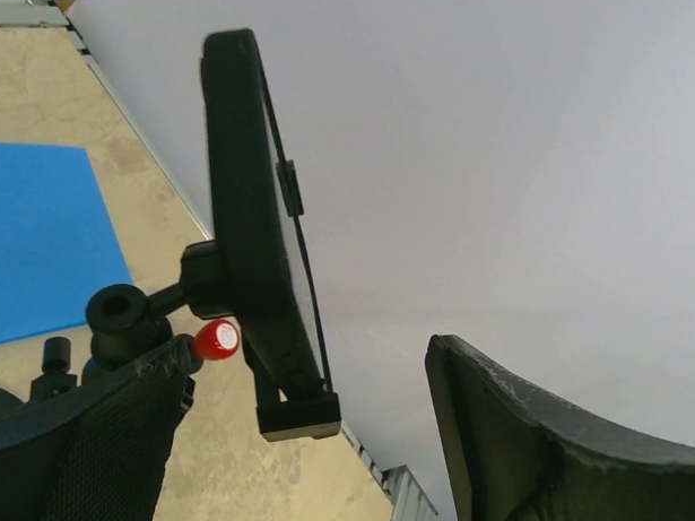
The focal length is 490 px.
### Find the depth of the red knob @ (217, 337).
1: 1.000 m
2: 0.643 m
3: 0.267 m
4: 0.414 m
4: 0.414 m

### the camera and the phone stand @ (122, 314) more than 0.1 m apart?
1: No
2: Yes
2: Yes

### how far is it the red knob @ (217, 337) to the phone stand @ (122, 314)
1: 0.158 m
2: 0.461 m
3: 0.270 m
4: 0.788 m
3: 0.270 m

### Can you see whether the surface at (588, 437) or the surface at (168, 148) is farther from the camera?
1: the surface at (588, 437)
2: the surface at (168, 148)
2: the surface at (168, 148)

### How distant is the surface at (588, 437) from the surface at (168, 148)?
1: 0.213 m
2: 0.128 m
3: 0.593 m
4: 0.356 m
3: 0.593 m

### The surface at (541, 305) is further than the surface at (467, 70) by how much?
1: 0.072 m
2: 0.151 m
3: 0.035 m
1: 0.072 m

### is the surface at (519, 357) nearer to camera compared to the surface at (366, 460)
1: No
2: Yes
2: Yes

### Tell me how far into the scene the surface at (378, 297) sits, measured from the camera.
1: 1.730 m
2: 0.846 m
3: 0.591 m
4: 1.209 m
3: 0.591 m

